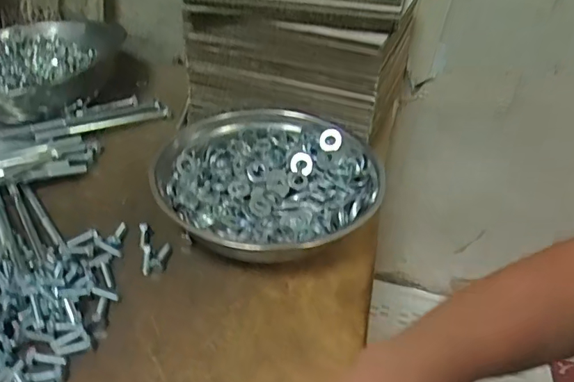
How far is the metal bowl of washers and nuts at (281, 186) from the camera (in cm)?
49.8
